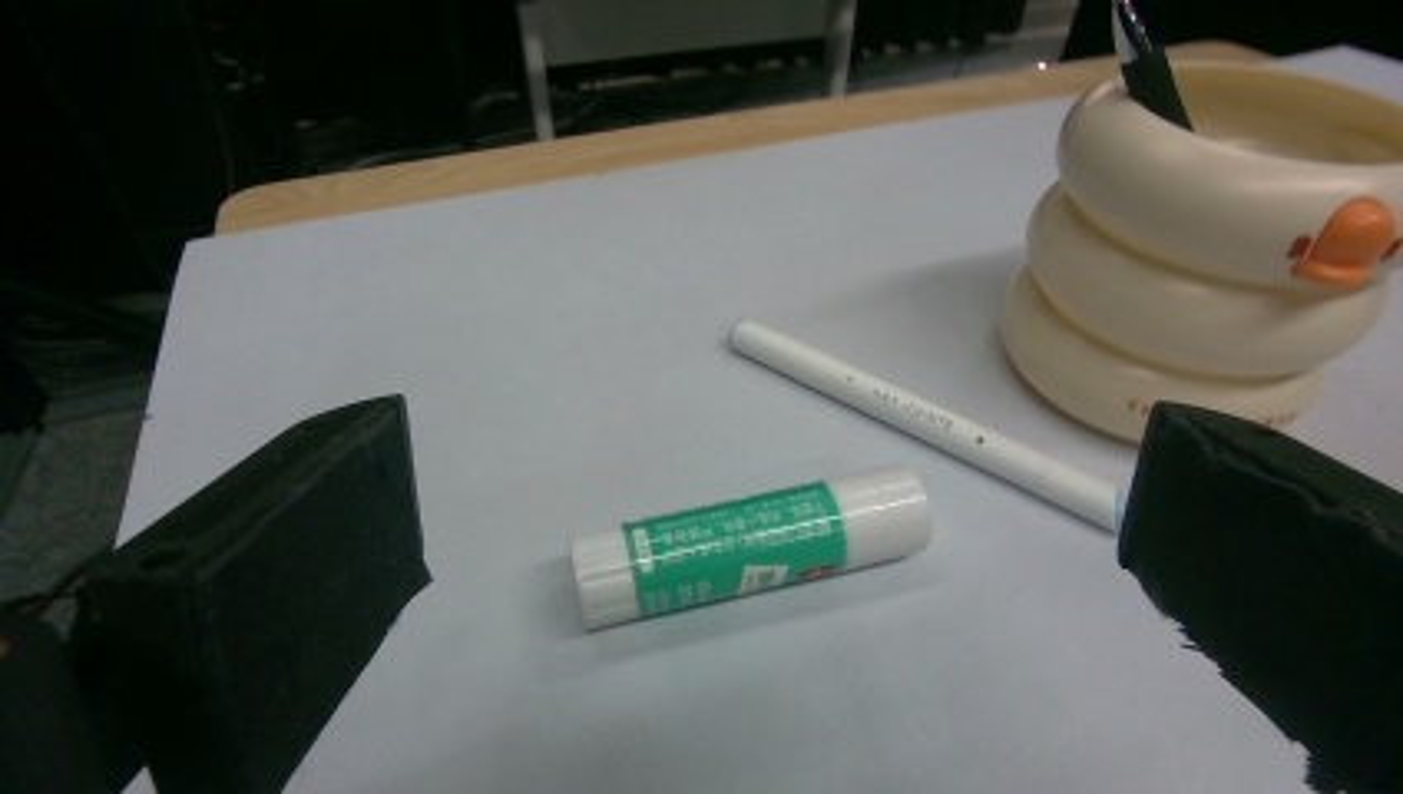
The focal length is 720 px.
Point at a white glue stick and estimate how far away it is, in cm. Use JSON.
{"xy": [679, 560], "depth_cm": 18.3}
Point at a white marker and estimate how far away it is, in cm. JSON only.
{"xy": [1083, 494], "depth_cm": 21.5}
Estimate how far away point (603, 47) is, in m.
1.657
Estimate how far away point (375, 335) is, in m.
0.286
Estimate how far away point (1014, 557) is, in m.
0.210
